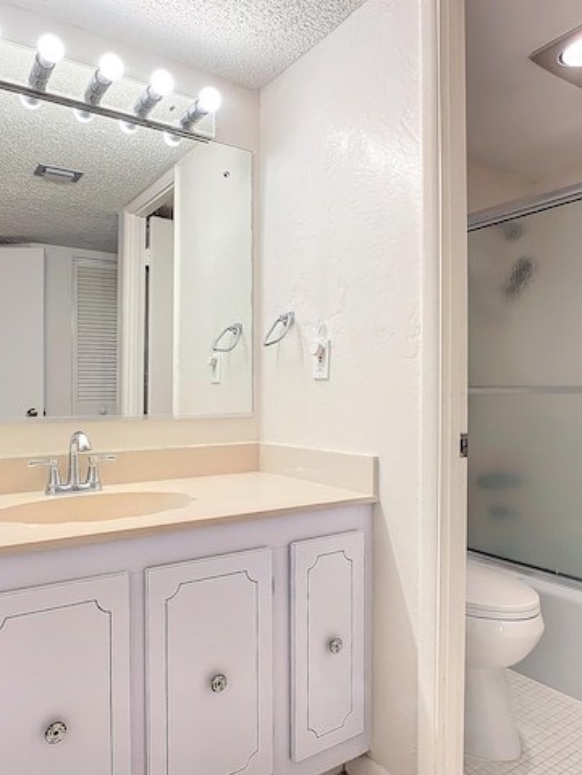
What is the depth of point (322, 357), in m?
1.724
